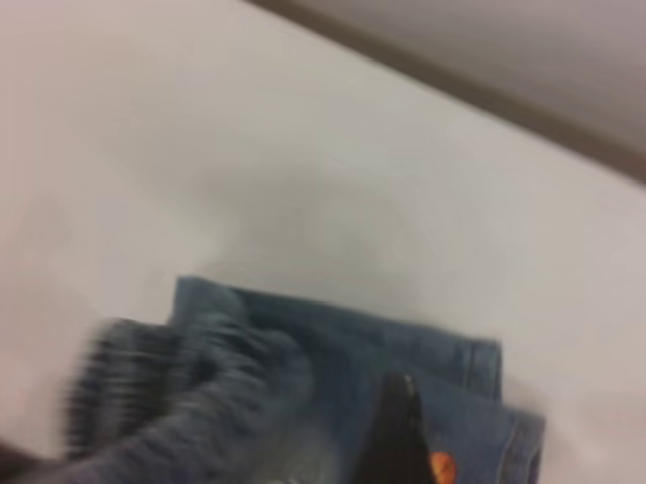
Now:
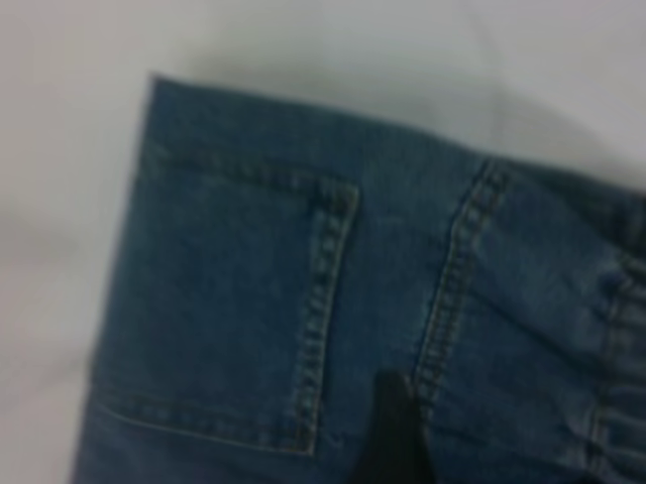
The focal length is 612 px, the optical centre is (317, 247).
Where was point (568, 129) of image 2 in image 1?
[434, 301]
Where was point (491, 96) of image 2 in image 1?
[389, 283]
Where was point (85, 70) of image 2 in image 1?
[150, 275]
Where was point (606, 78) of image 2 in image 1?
[453, 271]
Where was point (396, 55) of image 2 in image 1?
[334, 261]
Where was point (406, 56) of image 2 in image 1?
[340, 262]
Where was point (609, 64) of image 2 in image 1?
[454, 263]
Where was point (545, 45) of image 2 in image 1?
[418, 254]
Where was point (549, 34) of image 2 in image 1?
[420, 248]
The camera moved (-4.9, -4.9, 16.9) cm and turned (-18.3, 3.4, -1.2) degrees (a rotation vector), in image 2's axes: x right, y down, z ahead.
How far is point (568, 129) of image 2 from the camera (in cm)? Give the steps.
Same point in image 1: (434, 301)
Lens distortion: small
With the camera's turn undone = (434, 301) rotated by (18.3, -3.4, 1.2) degrees = (400, 105)
Parallax in x = 400 - 568 = -168 px
Pixels from centre = 400 - 317 = 83 px
Depth = (focal length × move right - pixels from centre × move ahead) / parallax = (612 × (-4.9) - 83 × 16.9) / (-168) = (-2998.8 - 1402.7) / (-168) = -4401.5 / (-168) = 26.2 cm
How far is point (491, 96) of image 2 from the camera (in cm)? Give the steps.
Same point in image 1: (389, 283)
Lens distortion: small
With the camera's turn undone = (389, 283) rotated by (18.3, -3.4, 1.2) degrees = (355, 85)
Parallax in x = 355 - 491 = -136 px
Pixels from centre = 355 - 317 = 38 px
Depth = (focal length × move right - pixels from centre × move ahead) / parallax = (612 × (-4.9) - 38 × 16.9) / (-136) = (-2998.8 - 642.2) / (-136) = -3641 / (-136) = 26.8 cm
